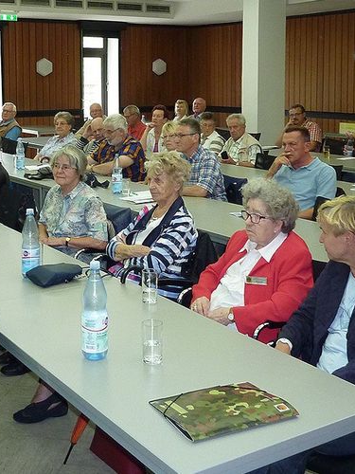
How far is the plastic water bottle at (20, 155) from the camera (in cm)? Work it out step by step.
Opposite edges: (19, 139), (18, 171)
Real size across the view: about 35.1 cm
Size in the image = sqrt((19 - 18)^2 + (171 - 139)^2) = 32 px
Focal length: about 750 px
Distance from the camera = focal length * real size / size in the image = 750 * 35.1 / 32 = 822.7 cm
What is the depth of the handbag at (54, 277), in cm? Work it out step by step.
Opposite edges: (26, 278), (82, 267)
Real size across the view: about 27.2 cm
Size in the image = sqrt((82 - 26)^2 + (278 - 267)^2) = 57 px
Distance from the camera = focal length * real size / size in the image = 750 * 27.2 / 57 = 357.9 cm
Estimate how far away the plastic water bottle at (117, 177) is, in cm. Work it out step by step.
Opposite edges: (117, 157), (117, 194)
Real size across the view: about 30.8 cm
Size in the image = 194 - 157 = 37 px
Distance from the camera = focal length * real size / size in the image = 750 * 30.8 / 37 = 624.3 cm
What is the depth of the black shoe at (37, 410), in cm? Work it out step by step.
Opposite edges: (17, 422), (66, 401)
Real size across the view: about 29.3 cm
Size in the image = sqrt((66 - 17)^2 + (422 - 401)^2) = 53 px
Distance from the camera = focal length * real size / size in the image = 750 * 29.3 / 53 = 414.6 cm
